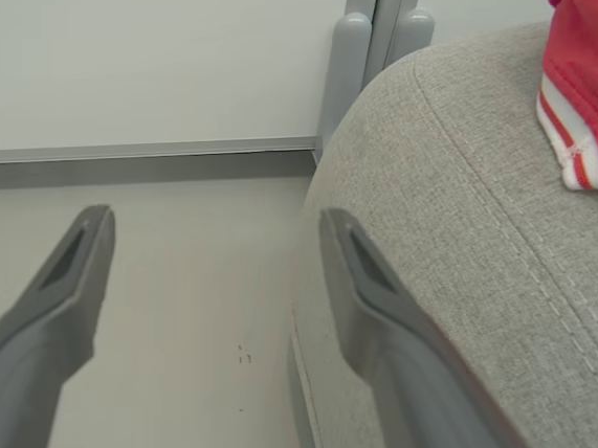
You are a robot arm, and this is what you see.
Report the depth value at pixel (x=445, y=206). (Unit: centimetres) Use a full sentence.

From the viewpoint of this photo, pixel (x=445, y=206) is 23.6 cm away.

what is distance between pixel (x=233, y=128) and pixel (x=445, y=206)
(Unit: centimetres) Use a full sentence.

The distance from pixel (x=233, y=128) to pixel (x=445, y=206) is 44.2 cm.

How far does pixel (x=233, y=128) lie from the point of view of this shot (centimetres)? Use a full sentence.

The z-distance from the camera to pixel (x=233, y=128) is 63.8 cm.

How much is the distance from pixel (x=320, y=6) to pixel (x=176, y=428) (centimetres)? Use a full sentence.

Between pixel (x=320, y=6) and pixel (x=176, y=428), the distance is 45.4 cm.

